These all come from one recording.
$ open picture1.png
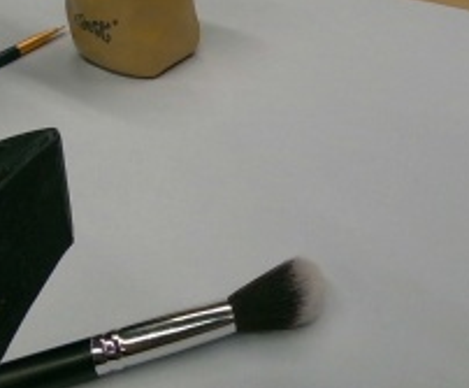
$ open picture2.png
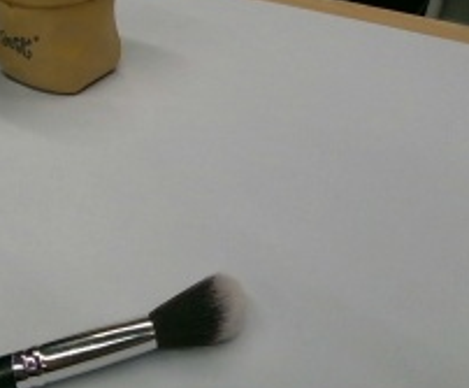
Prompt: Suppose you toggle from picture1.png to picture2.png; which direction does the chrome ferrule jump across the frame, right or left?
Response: left

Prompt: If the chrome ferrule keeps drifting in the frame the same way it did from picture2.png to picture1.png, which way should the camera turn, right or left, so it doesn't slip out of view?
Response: right

